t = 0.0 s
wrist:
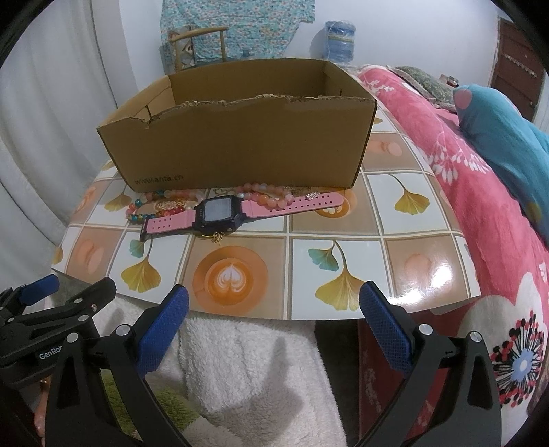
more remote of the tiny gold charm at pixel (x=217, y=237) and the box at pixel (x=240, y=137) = tiny gold charm
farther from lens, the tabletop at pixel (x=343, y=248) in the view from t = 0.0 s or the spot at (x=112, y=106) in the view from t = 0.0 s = spot at (x=112, y=106) in the view from t = 0.0 s
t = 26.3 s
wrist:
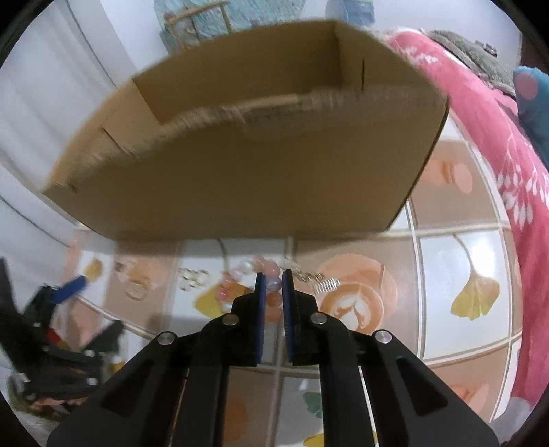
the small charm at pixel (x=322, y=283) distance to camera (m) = 0.140
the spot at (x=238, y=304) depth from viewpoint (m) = 0.093
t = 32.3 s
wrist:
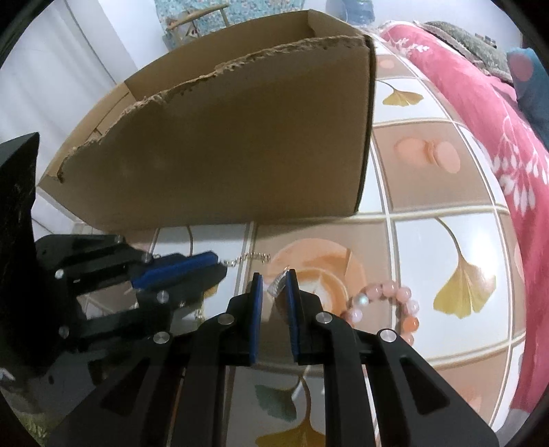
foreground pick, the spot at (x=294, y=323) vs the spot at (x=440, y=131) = spot at (x=294, y=323)
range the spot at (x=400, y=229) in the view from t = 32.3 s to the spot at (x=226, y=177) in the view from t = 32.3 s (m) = 0.114
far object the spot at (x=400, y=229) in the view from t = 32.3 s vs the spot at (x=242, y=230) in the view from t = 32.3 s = spot at (x=242, y=230) in the view from t = 32.3 s
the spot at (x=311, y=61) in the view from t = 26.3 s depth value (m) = 0.200
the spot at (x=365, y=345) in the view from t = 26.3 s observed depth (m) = 0.068
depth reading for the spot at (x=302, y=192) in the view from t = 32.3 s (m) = 0.119
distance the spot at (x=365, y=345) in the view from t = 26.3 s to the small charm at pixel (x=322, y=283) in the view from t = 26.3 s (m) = 0.073
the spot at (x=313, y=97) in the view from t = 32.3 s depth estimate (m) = 0.065
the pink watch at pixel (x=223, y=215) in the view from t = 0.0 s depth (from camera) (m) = 0.189
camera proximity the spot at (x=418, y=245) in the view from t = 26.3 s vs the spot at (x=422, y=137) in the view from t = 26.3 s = spot at (x=422, y=137) in the view from t = 26.3 s
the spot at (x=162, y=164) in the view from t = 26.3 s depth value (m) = 0.085
